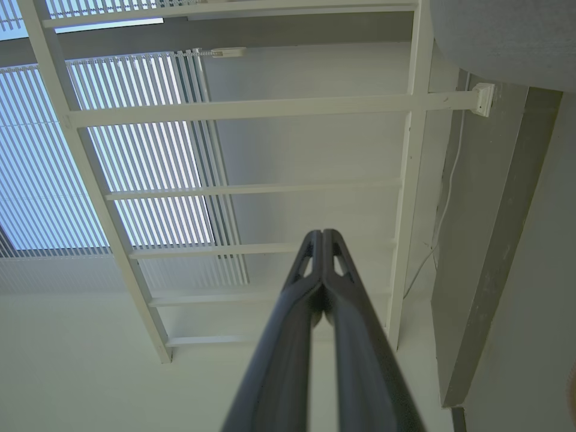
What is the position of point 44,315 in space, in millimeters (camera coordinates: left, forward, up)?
(982, 1228, -401)

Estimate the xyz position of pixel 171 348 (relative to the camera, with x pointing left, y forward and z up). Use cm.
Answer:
(42.4, 109.9, -48.6)

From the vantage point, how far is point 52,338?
3.879 feet

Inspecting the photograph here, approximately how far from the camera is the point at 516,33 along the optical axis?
0.206 meters

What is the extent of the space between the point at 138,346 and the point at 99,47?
3.230ft

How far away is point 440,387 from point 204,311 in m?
0.906

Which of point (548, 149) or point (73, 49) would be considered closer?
point (548, 149)

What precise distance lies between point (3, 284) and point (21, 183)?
54.0 centimetres

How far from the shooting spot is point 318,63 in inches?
30.72

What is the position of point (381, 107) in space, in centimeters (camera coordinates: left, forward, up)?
(-20.9, 64.0, 24.4)

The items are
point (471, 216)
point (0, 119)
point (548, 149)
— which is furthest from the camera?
point (0, 119)

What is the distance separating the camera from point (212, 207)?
100.3 cm

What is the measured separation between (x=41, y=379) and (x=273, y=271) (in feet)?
3.138

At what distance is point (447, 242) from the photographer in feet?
2.687

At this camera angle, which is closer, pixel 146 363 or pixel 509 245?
pixel 509 245

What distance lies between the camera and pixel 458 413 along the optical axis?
37.92 inches

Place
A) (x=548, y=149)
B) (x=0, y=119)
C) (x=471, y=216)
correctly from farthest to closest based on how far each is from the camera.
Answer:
(x=0, y=119), (x=471, y=216), (x=548, y=149)

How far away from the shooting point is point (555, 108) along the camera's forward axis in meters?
0.492

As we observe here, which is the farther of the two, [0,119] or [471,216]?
[0,119]

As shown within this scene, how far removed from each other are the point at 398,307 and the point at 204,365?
714mm

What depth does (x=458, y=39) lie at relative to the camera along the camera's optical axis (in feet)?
0.997

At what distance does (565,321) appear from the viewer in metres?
0.499

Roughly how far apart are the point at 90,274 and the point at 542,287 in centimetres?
146.9
